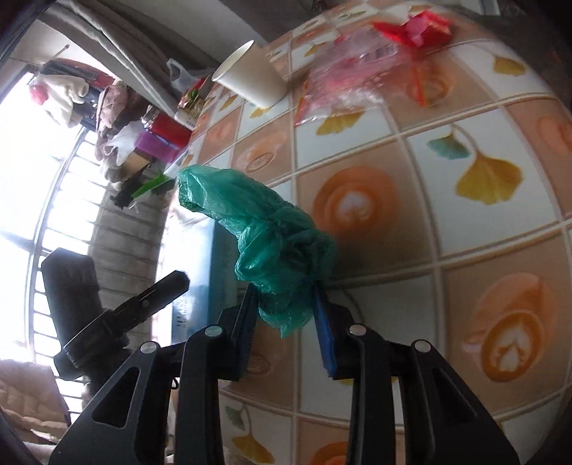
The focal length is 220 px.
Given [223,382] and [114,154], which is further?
[114,154]

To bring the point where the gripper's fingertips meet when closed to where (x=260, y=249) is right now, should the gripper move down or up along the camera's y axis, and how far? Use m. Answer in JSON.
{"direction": "up", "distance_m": 0.030}

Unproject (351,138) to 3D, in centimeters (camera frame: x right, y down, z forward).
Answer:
(5.8, -8.5, 17.0)

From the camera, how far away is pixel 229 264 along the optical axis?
0.618 feet

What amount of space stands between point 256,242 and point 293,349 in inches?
3.56

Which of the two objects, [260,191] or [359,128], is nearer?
[260,191]

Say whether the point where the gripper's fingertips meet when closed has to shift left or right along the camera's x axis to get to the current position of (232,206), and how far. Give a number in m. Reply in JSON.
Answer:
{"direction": "left", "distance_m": 0.029}

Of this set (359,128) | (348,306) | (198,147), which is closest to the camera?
(348,306)

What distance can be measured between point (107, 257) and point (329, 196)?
177.1 cm

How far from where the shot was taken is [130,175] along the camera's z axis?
3.348 feet

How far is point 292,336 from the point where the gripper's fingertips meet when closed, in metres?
0.043

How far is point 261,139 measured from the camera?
0.818 feet

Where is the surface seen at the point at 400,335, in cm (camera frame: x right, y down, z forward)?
(6.9, 5.8, 10.7)

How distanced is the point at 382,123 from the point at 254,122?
187 millimetres

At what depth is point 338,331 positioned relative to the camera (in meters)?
0.079

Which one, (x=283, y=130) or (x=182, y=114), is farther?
(x=182, y=114)

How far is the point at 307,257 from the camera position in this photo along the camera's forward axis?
12.1 centimetres

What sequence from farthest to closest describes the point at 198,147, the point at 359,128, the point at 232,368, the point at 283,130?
the point at 198,147 → the point at 283,130 → the point at 359,128 → the point at 232,368

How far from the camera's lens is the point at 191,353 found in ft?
0.211

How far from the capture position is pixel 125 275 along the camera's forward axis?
54.07 inches

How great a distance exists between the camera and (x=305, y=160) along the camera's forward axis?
7.66 inches

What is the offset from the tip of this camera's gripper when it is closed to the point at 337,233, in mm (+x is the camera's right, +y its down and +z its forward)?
(37, -39, 25)

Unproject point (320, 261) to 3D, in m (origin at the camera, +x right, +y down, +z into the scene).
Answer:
(0.021, 0.014, 0.123)

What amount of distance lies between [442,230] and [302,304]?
0.095 metres

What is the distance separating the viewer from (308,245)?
0.400 feet

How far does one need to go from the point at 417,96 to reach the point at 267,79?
7.08 inches
